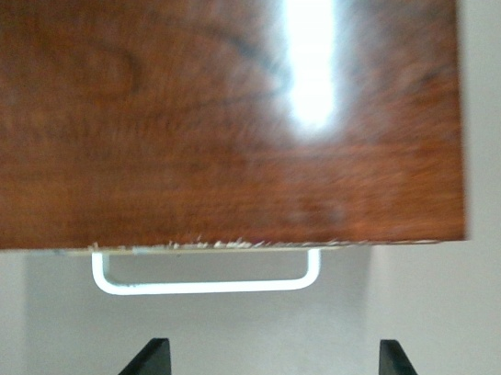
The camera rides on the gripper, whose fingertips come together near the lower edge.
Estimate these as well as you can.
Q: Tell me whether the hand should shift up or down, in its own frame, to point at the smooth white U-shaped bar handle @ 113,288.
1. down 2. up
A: 1
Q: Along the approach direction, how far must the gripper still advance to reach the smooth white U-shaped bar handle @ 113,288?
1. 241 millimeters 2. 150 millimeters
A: 1
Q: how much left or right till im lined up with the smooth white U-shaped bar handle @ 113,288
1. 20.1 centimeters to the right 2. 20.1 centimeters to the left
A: 2
